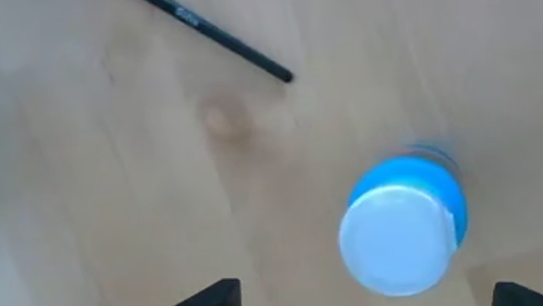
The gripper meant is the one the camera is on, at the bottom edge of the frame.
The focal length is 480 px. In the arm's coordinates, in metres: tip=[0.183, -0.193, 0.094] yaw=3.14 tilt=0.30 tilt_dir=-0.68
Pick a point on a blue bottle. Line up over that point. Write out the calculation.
Blue bottle: at (405, 225)
Where the gripper would land: (368, 292)
Error right in the picture ≈ 0.009 m
Error up in the picture ≈ 0.017 m
Picture right, in the arm's axes = (cos(yaw), sin(yaw)) = (cos(3.14), sin(3.14)) = (-1.000, 0.002)
Picture up, in the arm's axes = (-sin(yaw), cos(yaw)) = (-0.002, -1.000)
Move = error right * picture right + error up * picture up = 0.009 * (-1.000, 0.002) + 0.017 * (-0.002, -1.000) = (-0.009, -0.017) m
Target = tip + move = (0.183, -0.193) + (-0.009, -0.017) = (0.174, -0.210) m
Distance to move = sqrt((-0.009)^2 + (-0.017)^2) = 0.019 m
Already lined up (within 0.02 m)? 0.019 < 0.02, so yes
